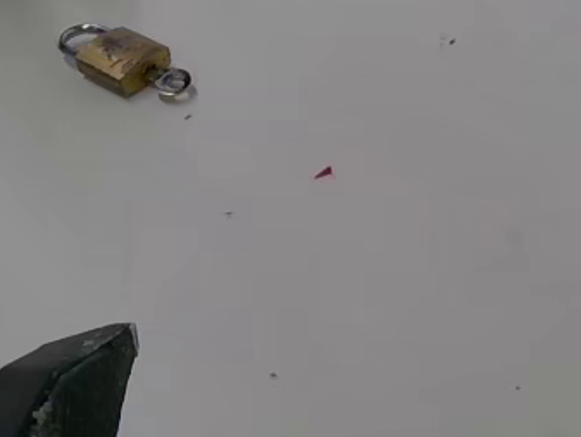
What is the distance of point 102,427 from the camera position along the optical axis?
86mm

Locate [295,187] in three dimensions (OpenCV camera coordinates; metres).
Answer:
(0.002, -0.009, 0.207)

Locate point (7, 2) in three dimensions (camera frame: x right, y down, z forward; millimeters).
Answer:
(-112, -86, 278)

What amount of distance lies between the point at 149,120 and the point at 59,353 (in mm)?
156

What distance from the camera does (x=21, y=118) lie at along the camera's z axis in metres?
0.231

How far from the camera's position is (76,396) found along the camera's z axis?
0.254ft

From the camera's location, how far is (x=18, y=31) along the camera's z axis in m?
0.265

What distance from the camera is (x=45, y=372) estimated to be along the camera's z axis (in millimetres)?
75

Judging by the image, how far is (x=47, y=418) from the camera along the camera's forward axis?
6.9 centimetres

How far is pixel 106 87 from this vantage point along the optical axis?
0.786 ft

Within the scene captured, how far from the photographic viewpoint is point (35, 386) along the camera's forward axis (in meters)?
0.072

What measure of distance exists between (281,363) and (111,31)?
0.145 meters

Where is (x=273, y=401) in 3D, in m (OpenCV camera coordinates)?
(-0.004, 0.043, 0.156)

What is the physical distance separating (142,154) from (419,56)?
4.16 inches

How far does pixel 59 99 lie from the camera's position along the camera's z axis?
0.237m
